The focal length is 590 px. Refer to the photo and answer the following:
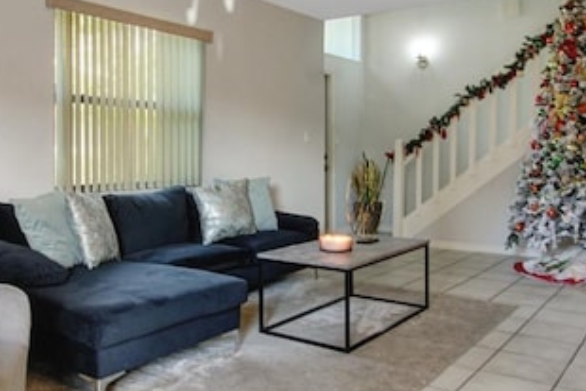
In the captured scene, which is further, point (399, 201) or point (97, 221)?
point (399, 201)

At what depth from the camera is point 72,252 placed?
3.51 meters

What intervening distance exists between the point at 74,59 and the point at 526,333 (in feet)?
11.5

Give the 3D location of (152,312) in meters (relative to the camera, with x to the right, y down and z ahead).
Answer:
(-0.68, 0.56, 2.80)

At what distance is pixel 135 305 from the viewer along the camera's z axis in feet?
8.99

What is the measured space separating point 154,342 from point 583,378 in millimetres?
2160

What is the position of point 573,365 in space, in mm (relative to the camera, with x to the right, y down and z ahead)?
(1503, 917, 3210)

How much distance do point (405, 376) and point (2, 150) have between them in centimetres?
277

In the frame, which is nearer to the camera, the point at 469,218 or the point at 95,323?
the point at 95,323

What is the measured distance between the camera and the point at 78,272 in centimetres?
335

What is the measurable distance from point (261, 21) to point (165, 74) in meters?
1.40

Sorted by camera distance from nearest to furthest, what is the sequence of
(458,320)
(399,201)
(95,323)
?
(95,323)
(458,320)
(399,201)

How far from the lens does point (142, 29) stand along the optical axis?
4.56 metres

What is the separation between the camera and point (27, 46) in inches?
150

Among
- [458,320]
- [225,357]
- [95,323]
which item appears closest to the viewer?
[95,323]

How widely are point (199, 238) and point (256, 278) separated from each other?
1.87 feet

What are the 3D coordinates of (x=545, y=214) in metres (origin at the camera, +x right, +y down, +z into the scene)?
(2.31, 0.18, 5.53)

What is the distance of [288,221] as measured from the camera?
5.25 meters

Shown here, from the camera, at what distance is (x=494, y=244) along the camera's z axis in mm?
6862

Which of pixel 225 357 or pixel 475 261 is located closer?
pixel 225 357

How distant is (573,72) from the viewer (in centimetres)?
547

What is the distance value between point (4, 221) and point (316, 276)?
274cm

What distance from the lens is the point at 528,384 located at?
9.60ft
